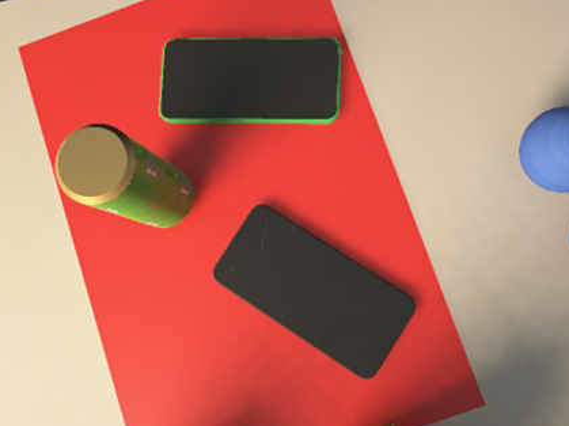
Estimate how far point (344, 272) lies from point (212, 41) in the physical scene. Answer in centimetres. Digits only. 23.3
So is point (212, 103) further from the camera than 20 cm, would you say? yes
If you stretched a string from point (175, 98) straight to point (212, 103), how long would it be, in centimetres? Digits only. 3.3
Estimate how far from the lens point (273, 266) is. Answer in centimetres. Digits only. 45.4
